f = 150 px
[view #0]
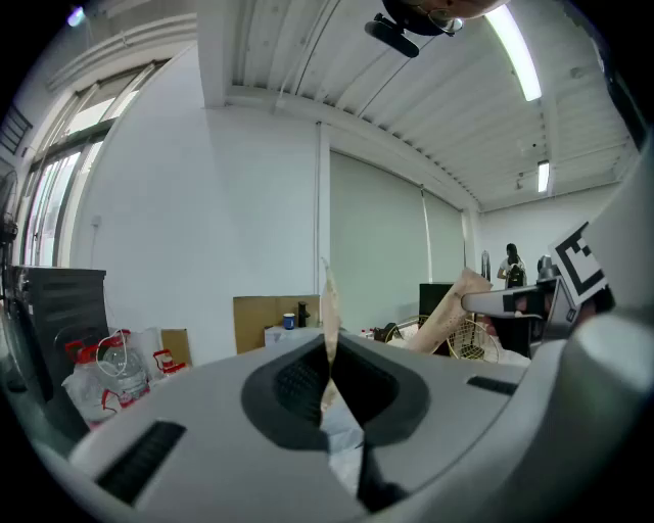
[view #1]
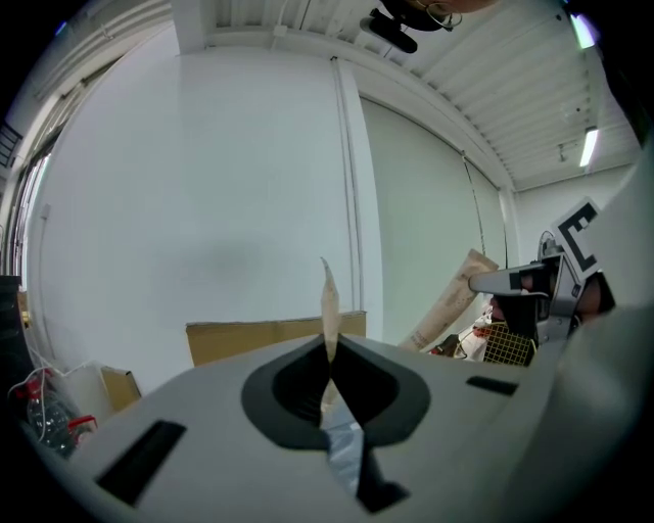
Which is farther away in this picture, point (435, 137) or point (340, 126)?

point (435, 137)

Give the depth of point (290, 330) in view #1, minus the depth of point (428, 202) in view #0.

-1.81 m

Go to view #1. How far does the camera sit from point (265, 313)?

0.46 m

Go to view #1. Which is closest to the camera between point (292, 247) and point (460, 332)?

point (292, 247)

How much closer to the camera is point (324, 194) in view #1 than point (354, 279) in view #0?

0.95 m

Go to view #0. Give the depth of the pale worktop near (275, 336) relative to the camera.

0.82 m

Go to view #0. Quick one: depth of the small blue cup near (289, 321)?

0.91 m

